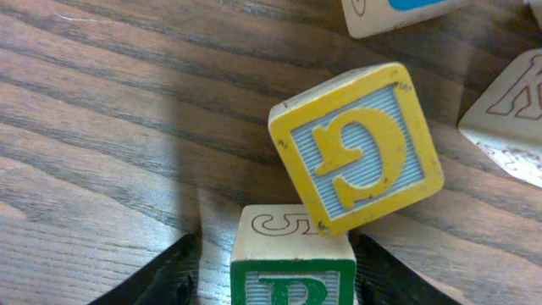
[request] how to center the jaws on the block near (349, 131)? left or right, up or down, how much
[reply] right by 1.7 cm / up by 5.1 cm
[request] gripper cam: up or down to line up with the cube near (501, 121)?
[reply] up
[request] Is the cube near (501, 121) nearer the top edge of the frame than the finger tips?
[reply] yes
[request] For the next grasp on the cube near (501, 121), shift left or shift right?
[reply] right
